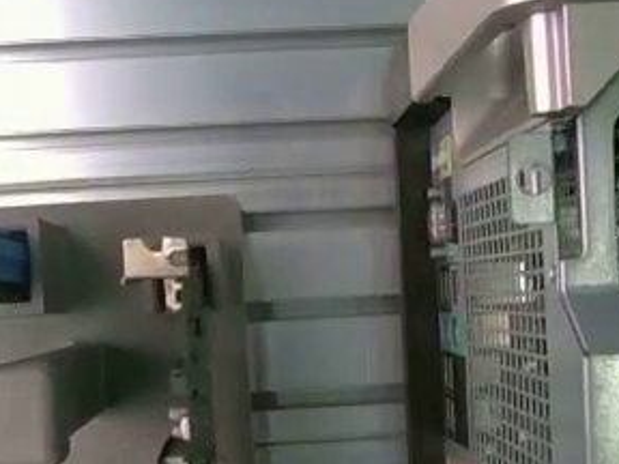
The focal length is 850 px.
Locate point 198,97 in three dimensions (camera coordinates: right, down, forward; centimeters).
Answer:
(-4.9, -5.9, 38.0)

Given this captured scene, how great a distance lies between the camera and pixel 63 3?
0.378 meters

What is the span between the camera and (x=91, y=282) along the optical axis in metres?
0.365

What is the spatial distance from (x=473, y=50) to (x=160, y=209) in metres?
0.163

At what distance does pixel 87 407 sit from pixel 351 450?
0.421 feet

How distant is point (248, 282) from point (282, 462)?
8.2 centimetres

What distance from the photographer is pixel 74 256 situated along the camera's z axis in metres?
0.365

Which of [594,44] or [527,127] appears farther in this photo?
[527,127]

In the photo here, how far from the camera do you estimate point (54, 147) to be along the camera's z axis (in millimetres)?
374

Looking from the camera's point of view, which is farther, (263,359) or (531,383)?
(263,359)

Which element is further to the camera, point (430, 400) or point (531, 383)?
point (430, 400)

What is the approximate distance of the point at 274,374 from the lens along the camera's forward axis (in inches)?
14.74

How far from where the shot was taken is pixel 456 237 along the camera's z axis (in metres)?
0.332

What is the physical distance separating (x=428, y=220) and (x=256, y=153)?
0.268 feet

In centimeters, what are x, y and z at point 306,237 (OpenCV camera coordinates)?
(-0.2, 0.3, 38.0)

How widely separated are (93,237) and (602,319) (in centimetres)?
22.4

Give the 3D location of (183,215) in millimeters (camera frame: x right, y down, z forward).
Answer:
(-55, -7, 370)

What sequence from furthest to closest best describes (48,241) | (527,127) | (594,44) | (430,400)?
(430,400)
(48,241)
(527,127)
(594,44)

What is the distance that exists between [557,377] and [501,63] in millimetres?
135

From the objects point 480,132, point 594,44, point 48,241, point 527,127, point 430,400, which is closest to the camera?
point 594,44

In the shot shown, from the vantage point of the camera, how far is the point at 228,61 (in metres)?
0.382

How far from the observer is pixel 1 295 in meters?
0.306

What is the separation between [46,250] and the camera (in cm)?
33.4
